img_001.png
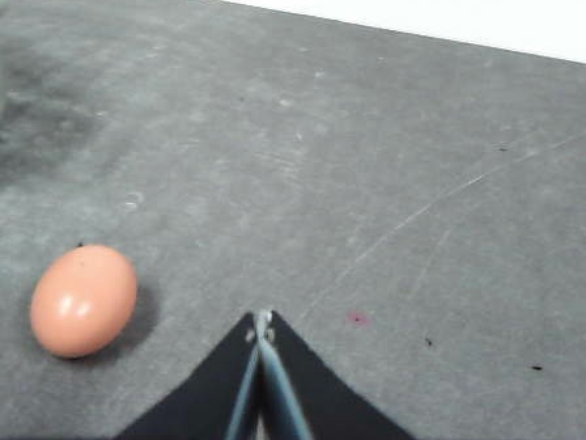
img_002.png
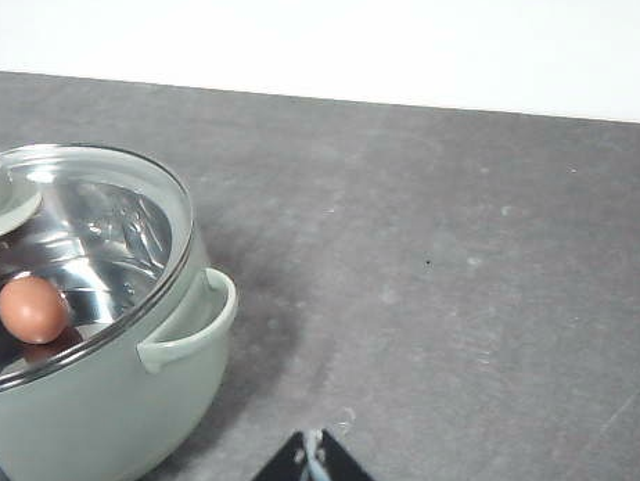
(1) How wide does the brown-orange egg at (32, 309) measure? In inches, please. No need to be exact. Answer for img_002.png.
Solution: 2 inches
